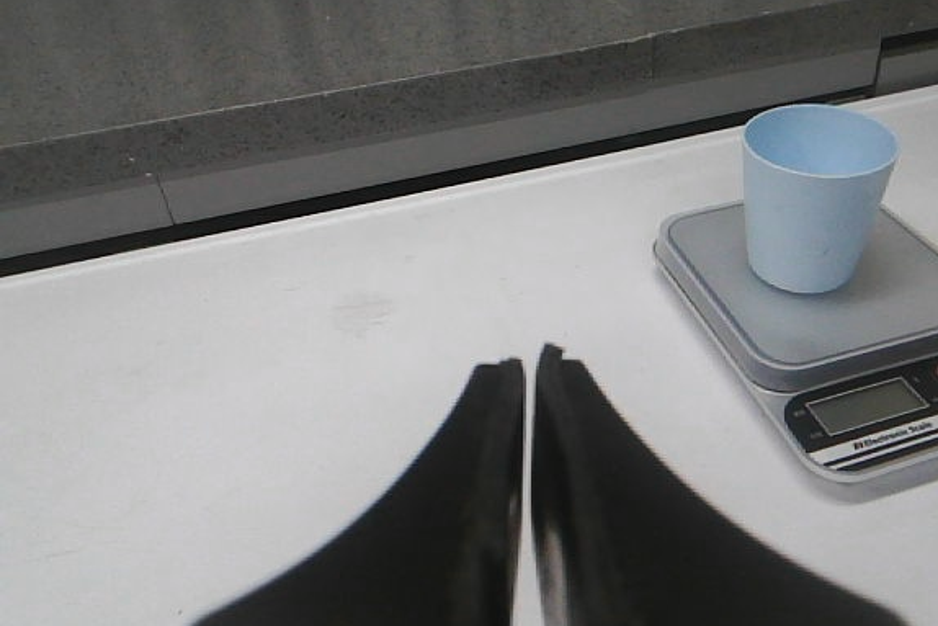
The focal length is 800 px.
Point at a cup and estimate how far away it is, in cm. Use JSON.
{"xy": [819, 159], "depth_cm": 44.4}
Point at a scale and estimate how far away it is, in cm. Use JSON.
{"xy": [888, 371], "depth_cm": 41.0}
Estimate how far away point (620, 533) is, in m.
0.070
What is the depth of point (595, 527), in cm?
7.2
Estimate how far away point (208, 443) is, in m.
0.427
